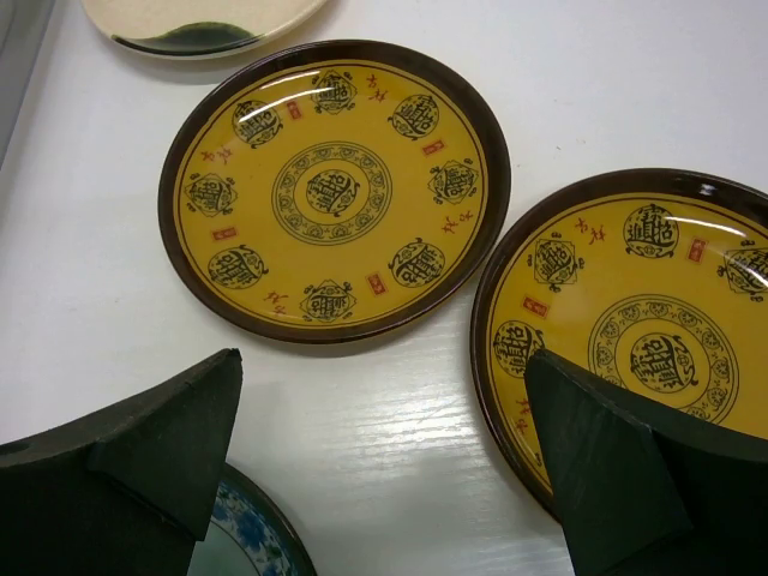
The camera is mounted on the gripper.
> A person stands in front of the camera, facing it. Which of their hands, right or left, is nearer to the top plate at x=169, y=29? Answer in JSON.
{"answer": "right"}
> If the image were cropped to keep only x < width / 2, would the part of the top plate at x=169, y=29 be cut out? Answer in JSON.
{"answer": "no"}
